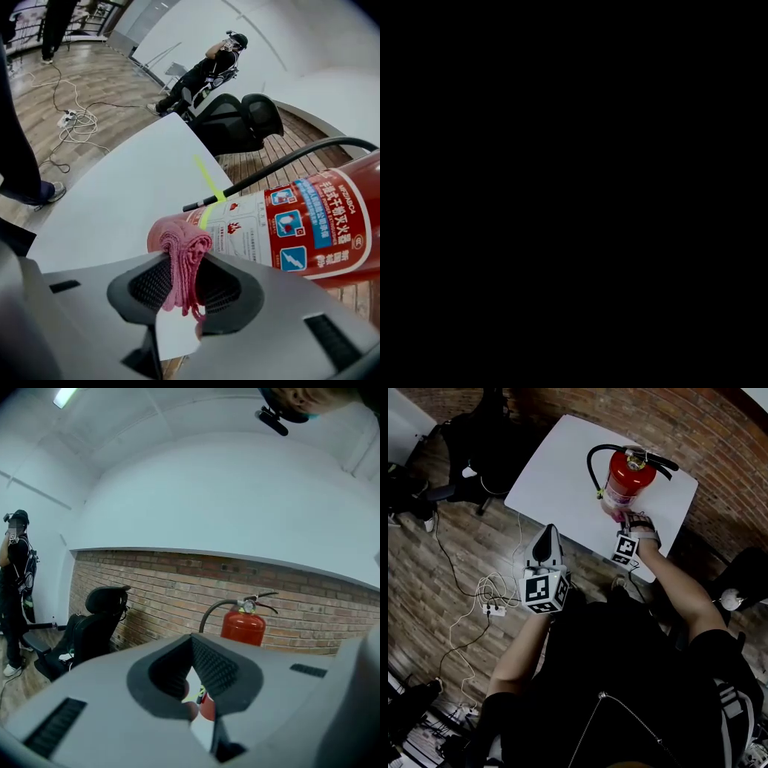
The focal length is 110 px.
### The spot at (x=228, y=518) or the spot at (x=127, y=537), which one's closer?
the spot at (x=228, y=518)

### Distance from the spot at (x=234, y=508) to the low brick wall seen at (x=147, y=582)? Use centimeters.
around 82.4 centimetres

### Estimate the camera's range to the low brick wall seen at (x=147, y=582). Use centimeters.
around 88.9 centimetres

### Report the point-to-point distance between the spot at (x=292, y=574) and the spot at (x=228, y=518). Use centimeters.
around 55.3 centimetres

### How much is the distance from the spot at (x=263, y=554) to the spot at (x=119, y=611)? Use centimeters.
around 90.2 centimetres

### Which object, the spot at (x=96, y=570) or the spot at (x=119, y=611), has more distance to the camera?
the spot at (x=96, y=570)

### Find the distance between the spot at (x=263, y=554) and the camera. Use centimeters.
around 53.1 centimetres

